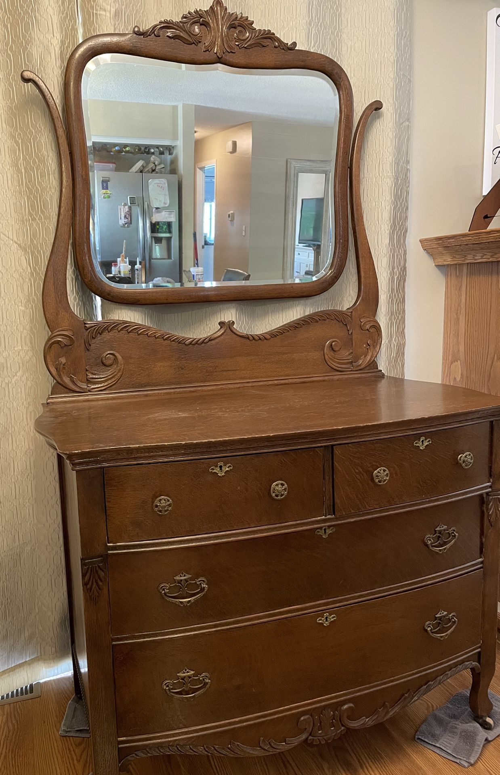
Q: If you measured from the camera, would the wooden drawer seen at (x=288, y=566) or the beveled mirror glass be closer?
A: the wooden drawer
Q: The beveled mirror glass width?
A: 0.68 metres
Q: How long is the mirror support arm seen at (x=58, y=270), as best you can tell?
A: 0.83 metres
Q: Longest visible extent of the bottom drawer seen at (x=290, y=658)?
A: 0.87 metres
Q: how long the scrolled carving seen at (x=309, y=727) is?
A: 0.90 metres
